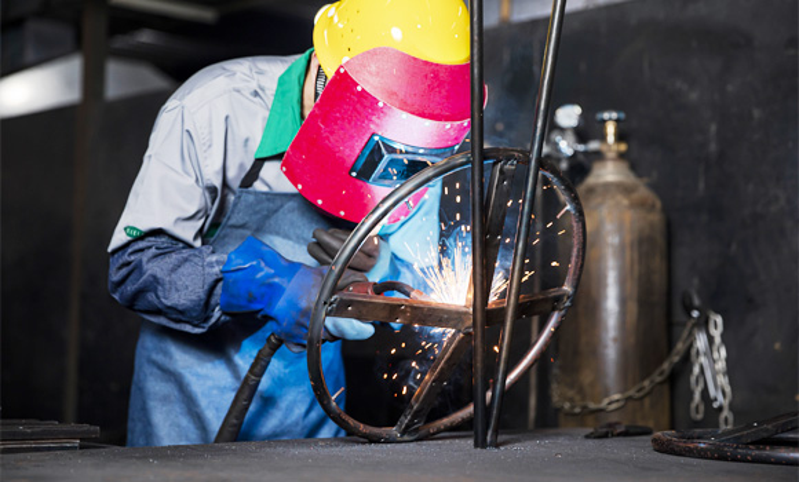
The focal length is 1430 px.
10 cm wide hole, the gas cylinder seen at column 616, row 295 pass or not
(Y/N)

N

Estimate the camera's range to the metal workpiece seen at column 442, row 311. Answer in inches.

about 88.3 in

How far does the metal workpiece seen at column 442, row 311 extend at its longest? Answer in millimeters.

about 529 mm

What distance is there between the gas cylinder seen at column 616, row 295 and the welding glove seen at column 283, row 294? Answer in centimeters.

about 171.0 cm

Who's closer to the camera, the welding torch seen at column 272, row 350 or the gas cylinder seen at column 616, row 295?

the welding torch

